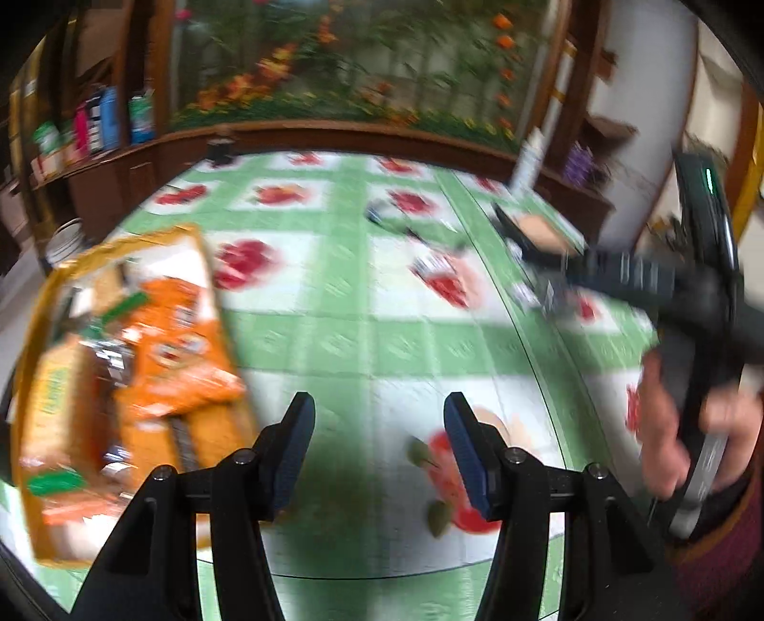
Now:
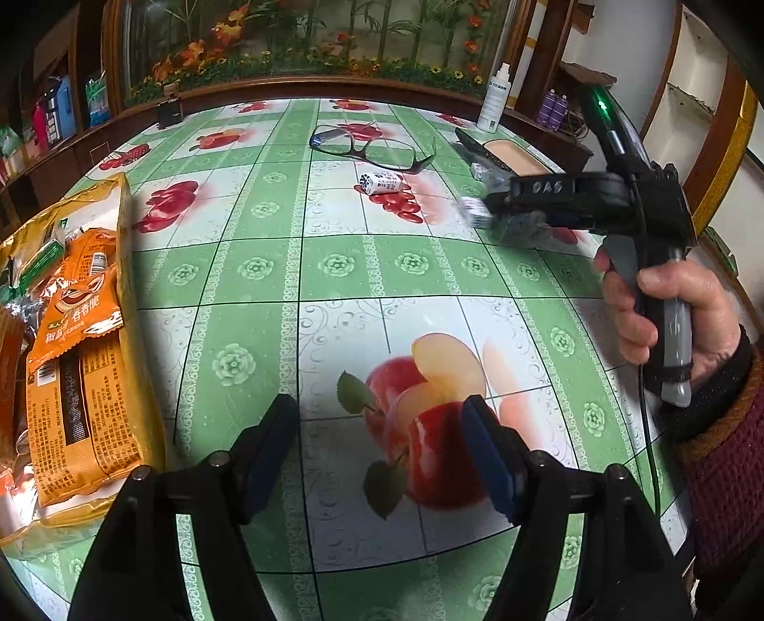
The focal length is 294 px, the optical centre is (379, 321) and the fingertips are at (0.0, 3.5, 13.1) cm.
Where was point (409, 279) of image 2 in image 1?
[458, 362]
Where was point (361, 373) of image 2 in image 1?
[423, 437]
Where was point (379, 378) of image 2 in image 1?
[436, 441]
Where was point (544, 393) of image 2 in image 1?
[555, 457]
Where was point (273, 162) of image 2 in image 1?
[336, 233]
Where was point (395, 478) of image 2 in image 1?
[445, 511]
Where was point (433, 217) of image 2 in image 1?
[476, 302]
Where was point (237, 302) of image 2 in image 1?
[326, 374]
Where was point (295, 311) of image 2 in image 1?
[371, 384]
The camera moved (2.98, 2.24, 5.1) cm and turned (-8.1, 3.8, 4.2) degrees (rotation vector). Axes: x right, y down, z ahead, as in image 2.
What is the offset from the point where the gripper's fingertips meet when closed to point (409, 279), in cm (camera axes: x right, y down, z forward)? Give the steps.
Same point in image 1: (458, 362)
Lens distortion: small
Corrected for the turn = (458, 362) rotated by (8.1, -3.8, -4.2) degrees = (438, 315)
Disparity in y = 315 − 279 = 36 px
Pixels from centre = 315 − 321 = -6 px
Depth = (focal length × move down − pixels from centre × move ahead) ÷ disparity = (294 × 2.24 − (-6) × 5.1) ÷ 36 = (658.56 − (-30.6)) ÷ 36 = 689.16 ÷ 36 = 19.1 cm
Right of the camera = (x − centre x) × depth ÷ focal length = (409 − 379) × 19.1 ÷ 294 = 1.9 cm
Down from the camera = (y − centre y) × depth ÷ focal length = (279 − 321) × 19.1 ÷ 294 = -2.7 cm
From the fingertips = (right, down, depth) − fingertips = (1.9, -2.7, 19.1) − (0.0, 3.5, 13.1) = (1.9, -6.2, 6.0) cm
Between the fingers? no
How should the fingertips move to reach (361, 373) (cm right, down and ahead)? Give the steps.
Same point in image 1: (423, 437)
Lens distortion: too large to triangulate
Depth by eye ≈ 14.1 cm
Right of the camera = (x − centre x) × depth ÷ focal length = (361 − 379) × 14.1 ÷ 294 = -0.9 cm
Down from the camera = (y − centre y) × depth ÷ focal length = (373 − 321) × 14.1 ÷ 294 = 2.5 cm
From the fingertips = (right, down, depth) − fingertips = (-0.9, 2.5, 14.1) − (0.0, 3.5, 13.1) = (-0.9, -1.0, 1.0) cm
Between the fingers? maybe
